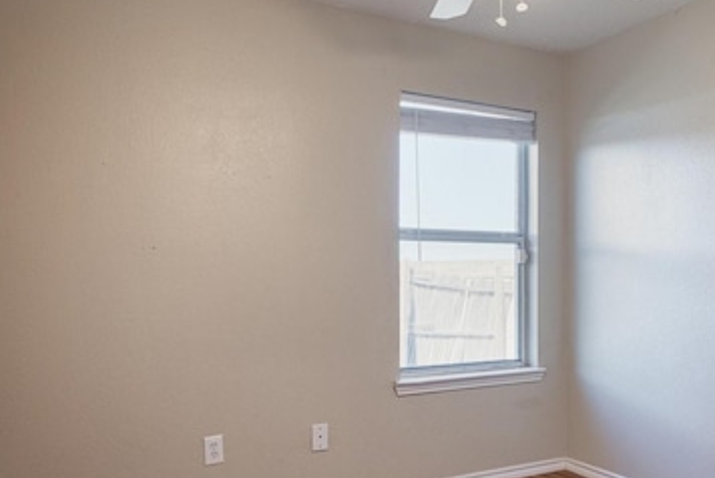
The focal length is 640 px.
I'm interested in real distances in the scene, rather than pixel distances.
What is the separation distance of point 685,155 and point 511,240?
103 cm

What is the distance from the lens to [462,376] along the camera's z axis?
129 inches

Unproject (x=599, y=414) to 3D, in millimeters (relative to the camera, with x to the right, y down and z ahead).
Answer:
(1321, 956, 3277)

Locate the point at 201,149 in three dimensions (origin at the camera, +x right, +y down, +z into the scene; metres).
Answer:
(-0.63, -0.36, 2.88)

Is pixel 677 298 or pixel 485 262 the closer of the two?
pixel 677 298

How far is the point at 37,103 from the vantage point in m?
2.68

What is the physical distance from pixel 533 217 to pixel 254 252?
1572 mm

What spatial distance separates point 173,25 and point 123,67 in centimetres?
27

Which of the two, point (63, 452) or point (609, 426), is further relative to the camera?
point (609, 426)

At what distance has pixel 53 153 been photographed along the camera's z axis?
8.80 feet

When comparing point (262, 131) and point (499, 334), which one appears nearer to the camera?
point (262, 131)

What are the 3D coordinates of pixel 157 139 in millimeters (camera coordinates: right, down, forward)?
(-791, -391, 2818)

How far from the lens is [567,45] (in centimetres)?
349

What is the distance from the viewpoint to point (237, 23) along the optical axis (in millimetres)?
2975

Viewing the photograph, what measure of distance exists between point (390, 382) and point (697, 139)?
1.85 metres

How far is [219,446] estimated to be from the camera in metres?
2.81

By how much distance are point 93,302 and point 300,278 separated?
83 centimetres

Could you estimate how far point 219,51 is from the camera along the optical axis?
9.63 feet

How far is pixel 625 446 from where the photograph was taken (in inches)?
121

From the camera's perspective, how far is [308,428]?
9.72 ft

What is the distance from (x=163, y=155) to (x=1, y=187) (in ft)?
1.90
